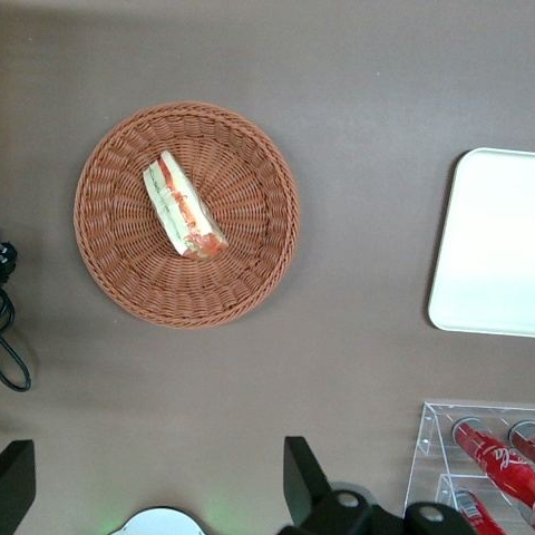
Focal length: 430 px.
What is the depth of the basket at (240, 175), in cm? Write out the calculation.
Real size ≈ 29.7 cm
Edge pixels: (186, 101), (186, 328)
Size in the image = 328 - 101 = 227 px
Depth = focal length × real size / size in the image = 430 × 29.7 / 227 = 56.3 cm
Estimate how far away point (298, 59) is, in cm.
57.6
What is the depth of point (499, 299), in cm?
64.1
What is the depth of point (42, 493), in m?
0.705
